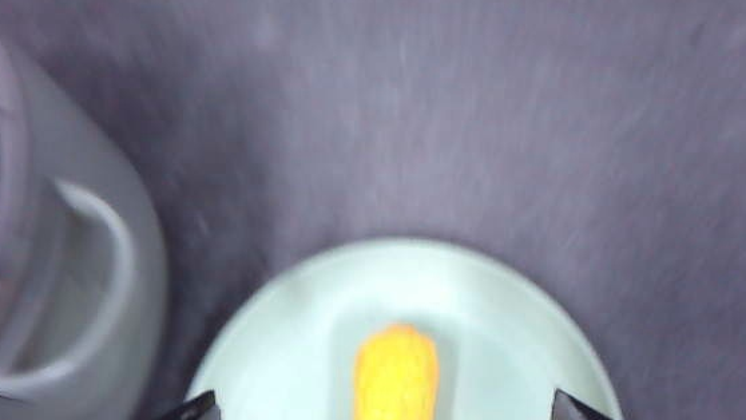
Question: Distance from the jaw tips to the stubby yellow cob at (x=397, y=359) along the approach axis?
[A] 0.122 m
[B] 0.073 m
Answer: A

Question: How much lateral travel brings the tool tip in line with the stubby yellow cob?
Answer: right: 0.005 m

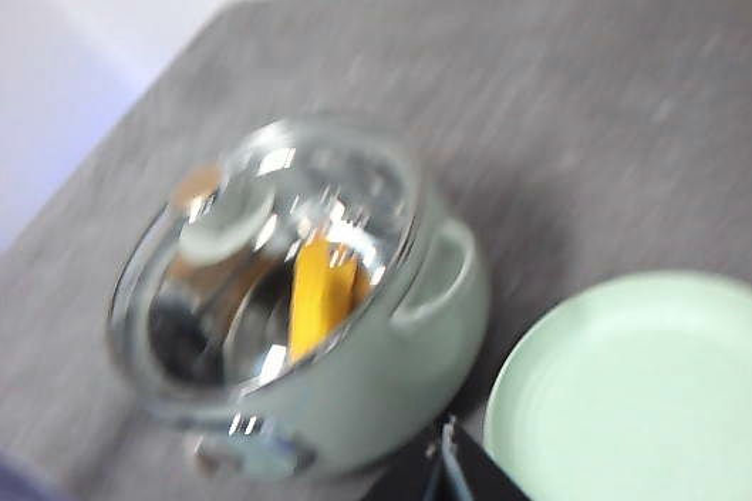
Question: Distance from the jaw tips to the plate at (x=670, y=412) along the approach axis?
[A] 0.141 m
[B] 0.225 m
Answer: B

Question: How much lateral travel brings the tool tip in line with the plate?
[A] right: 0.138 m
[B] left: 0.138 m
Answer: A

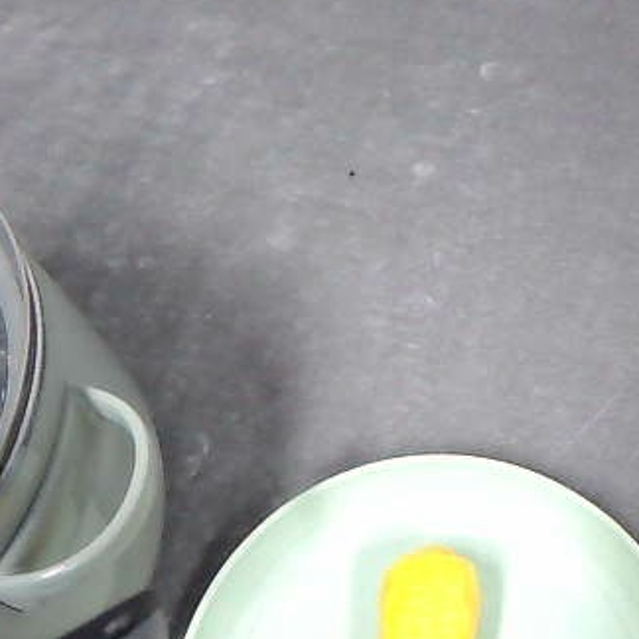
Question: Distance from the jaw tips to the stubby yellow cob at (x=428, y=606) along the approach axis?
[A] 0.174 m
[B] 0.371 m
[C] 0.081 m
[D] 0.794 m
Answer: A

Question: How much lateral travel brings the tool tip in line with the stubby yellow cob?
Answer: right: 0.008 m

